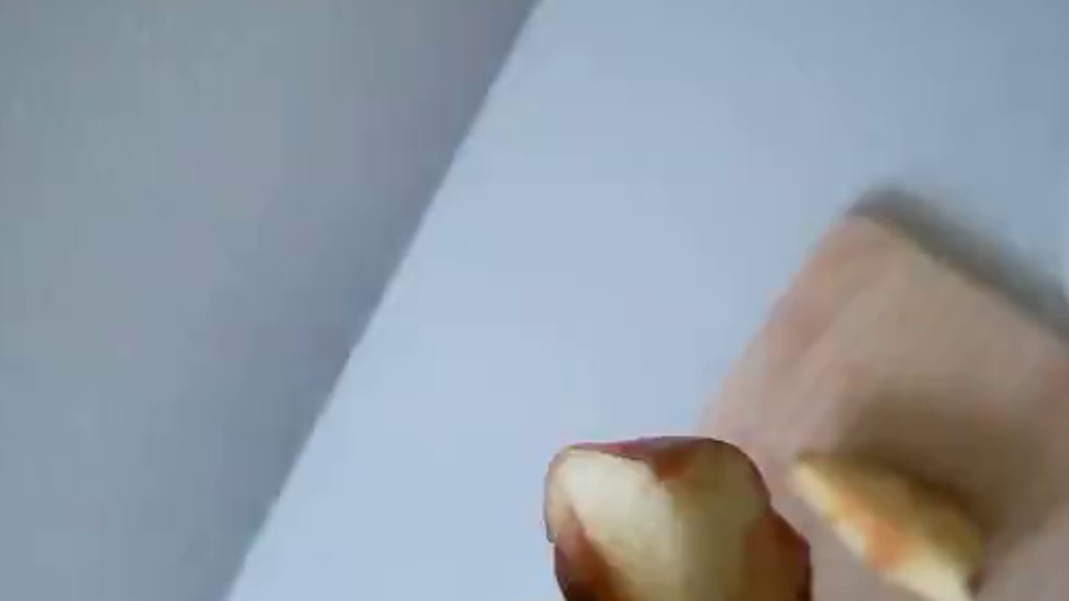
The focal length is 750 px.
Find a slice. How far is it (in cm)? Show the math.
Pixel: (894, 521)
Opposite edges: (869, 564), (912, 481)
Size in the image = sqrt((912 - 869)**2 + (564 - 481)**2) = 93 px
True size ~ 2.7 cm
Distance from the camera = focal length * true size / size in the image = 750 * 2.7 / 93 = 21.8 cm
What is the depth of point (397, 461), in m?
0.381
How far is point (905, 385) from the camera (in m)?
0.233
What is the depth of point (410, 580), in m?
0.372
